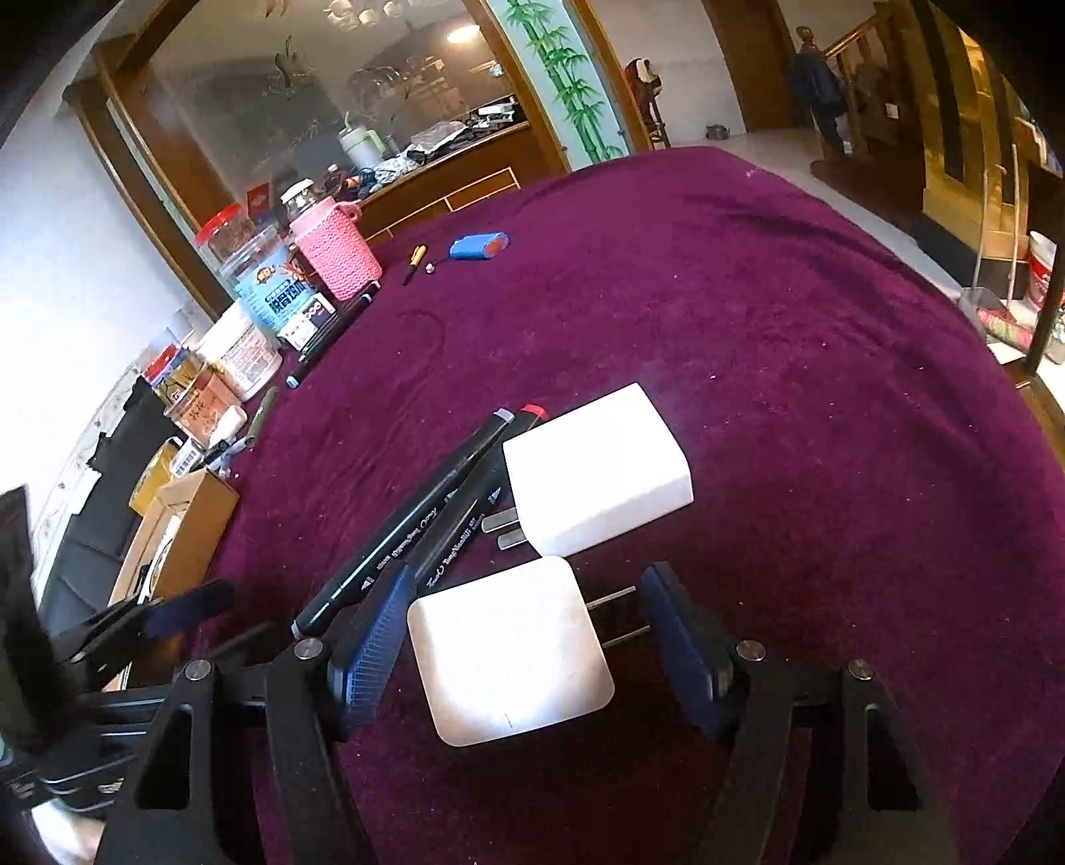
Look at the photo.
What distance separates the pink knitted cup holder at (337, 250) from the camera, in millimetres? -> Looks like 435mm.
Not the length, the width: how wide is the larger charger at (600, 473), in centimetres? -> The larger charger at (600, 473): about 5.5cm.
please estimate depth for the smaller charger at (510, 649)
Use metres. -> It's roughly 0.096m from the lens.
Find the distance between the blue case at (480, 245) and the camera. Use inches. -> About 14.5in.
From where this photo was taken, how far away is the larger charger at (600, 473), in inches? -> The larger charger at (600, 473) sits about 5.0in away.
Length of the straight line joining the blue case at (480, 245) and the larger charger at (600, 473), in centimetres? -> 33.4cm
